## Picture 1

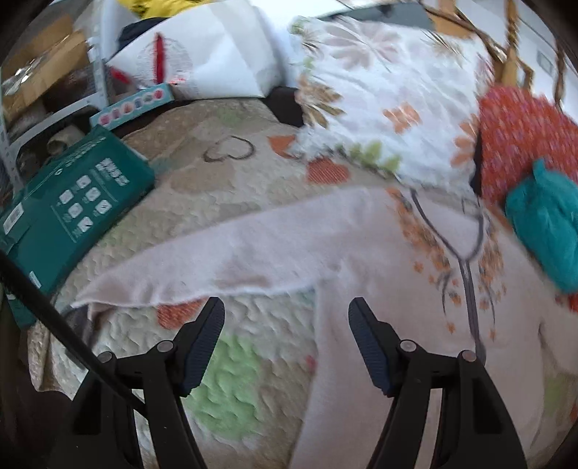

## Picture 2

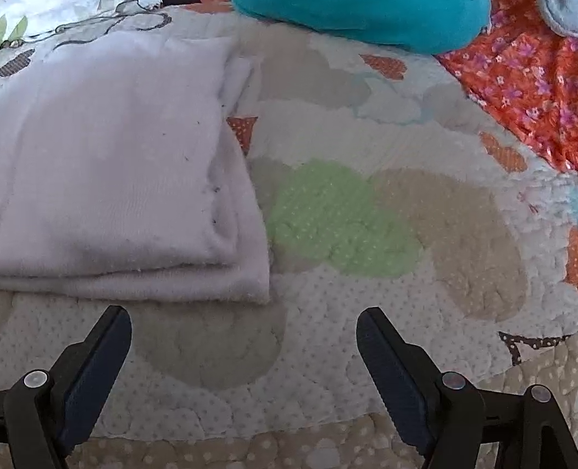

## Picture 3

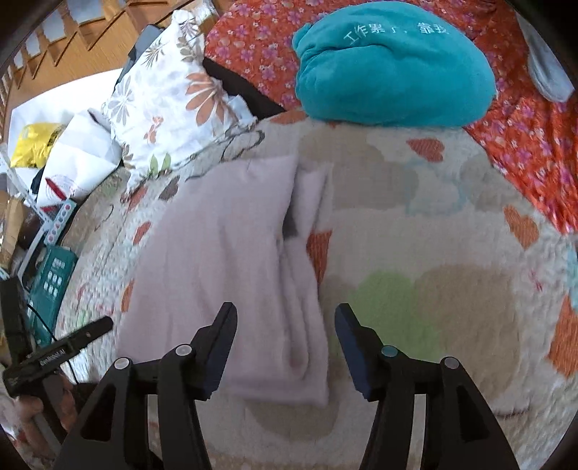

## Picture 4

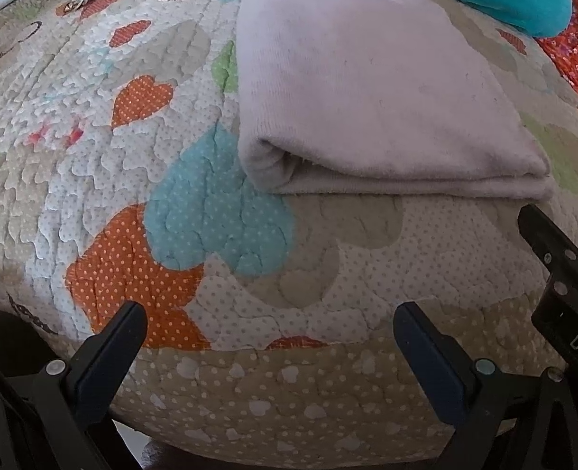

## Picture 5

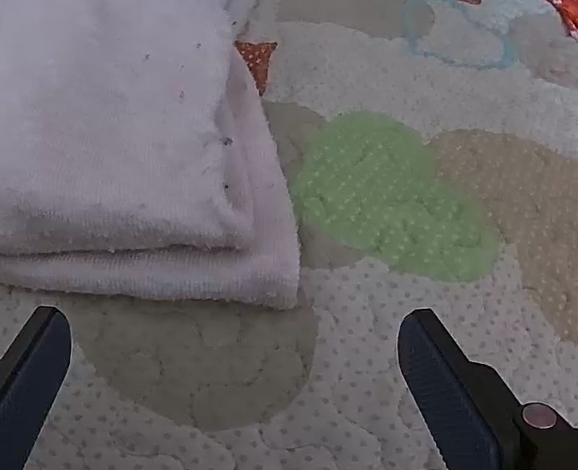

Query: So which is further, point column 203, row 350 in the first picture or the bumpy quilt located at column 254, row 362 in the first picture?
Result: The bumpy quilt located at column 254, row 362 in the first picture.
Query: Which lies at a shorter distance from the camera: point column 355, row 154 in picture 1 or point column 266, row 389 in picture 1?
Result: Point column 266, row 389 in picture 1.
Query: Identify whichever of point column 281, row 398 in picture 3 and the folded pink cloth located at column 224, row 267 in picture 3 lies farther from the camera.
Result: The folded pink cloth located at column 224, row 267 in picture 3.
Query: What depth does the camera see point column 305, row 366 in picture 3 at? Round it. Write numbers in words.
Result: Fourteen centimetres.
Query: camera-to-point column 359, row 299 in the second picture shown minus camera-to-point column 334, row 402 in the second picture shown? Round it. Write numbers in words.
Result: Three centimetres.
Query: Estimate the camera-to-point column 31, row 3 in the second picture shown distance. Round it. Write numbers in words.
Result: Thirty-two centimetres.
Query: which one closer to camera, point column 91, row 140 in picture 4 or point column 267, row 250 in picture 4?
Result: Point column 267, row 250 in picture 4.
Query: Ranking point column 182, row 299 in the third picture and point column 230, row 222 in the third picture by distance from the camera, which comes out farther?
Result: Point column 230, row 222 in the third picture.
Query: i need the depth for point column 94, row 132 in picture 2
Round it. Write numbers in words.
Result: Seventeen centimetres.
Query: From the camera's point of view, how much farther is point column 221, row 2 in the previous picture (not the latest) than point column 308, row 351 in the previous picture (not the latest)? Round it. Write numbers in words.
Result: Thirteen centimetres.
